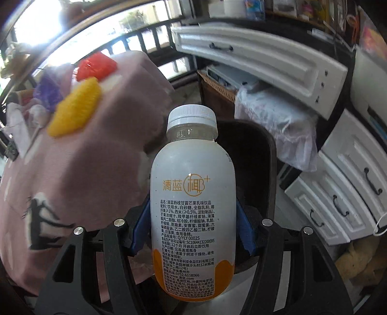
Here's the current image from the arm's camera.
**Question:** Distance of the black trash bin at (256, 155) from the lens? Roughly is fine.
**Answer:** 0.33 metres.

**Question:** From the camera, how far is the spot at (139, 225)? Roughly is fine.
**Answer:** 0.07 metres.

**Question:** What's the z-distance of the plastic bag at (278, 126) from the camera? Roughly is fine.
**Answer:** 0.43 metres.

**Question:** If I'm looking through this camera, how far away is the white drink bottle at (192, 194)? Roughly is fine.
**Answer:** 0.08 metres.

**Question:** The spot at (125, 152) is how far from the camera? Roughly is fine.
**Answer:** 0.15 metres.

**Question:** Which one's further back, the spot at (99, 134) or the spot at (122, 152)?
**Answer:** The spot at (122, 152).

